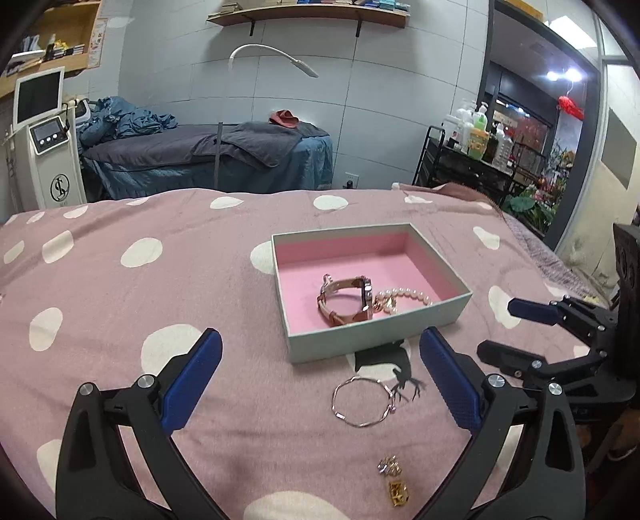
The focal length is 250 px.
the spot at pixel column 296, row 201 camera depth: 47cm
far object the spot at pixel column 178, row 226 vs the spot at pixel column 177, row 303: The spot at pixel column 178, row 226
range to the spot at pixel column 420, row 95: 106cm
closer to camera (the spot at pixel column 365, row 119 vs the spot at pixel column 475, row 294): The spot at pixel column 475, row 294
